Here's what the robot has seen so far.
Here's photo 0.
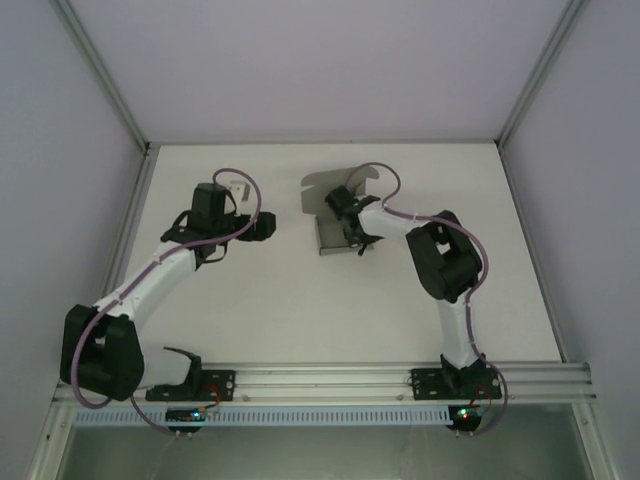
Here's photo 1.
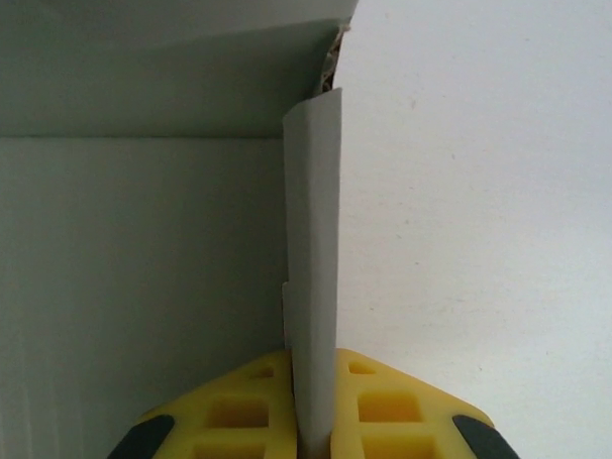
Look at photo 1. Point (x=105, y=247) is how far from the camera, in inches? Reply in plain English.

About 3.1 in.

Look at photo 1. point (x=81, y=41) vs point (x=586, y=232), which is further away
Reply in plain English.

The more distant is point (x=586, y=232).

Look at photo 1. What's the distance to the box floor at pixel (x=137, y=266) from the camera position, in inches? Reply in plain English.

About 3.2 in.

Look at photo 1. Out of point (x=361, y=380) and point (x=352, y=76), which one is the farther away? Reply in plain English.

Point (x=352, y=76) is deeper.

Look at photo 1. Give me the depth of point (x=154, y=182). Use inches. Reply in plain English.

The depth is 3.3 in.

